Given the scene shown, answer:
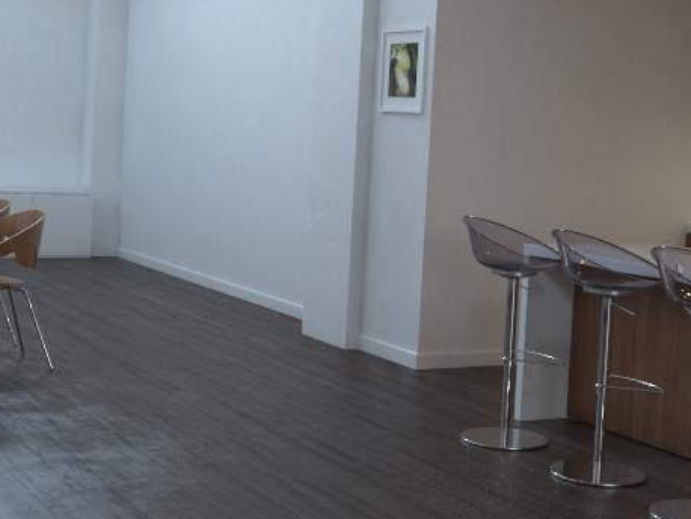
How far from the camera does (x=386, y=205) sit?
8083 millimetres

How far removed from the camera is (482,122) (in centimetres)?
781

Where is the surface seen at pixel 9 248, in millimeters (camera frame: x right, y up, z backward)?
(-1743, 63, -7025)

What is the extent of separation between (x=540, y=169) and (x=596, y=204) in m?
0.49

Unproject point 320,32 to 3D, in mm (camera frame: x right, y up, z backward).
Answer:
(-161, 1475, -8631)

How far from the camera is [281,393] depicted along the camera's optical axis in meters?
6.93

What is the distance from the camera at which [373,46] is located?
8.20m

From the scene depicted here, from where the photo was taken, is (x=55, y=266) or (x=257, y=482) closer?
(x=257, y=482)

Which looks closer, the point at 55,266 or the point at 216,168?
the point at 216,168

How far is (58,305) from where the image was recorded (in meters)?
9.60

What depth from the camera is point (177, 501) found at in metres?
4.91

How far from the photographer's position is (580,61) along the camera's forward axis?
26.6ft

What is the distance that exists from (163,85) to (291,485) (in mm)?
7305

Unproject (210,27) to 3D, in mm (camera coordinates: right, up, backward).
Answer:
(-1115, 1916, -11013)

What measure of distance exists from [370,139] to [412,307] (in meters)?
1.13

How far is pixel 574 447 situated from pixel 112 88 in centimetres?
791

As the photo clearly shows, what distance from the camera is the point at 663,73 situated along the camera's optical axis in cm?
843

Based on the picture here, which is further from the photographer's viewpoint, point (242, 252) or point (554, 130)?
point (242, 252)

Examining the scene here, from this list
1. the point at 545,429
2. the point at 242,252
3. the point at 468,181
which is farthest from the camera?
the point at 242,252

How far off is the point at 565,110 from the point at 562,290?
188cm

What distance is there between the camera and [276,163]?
9900 millimetres

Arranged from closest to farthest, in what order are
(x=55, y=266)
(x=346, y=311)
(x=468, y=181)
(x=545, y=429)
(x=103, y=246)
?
(x=545, y=429)
(x=468, y=181)
(x=346, y=311)
(x=55, y=266)
(x=103, y=246)

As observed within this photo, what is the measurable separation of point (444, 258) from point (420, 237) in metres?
0.19
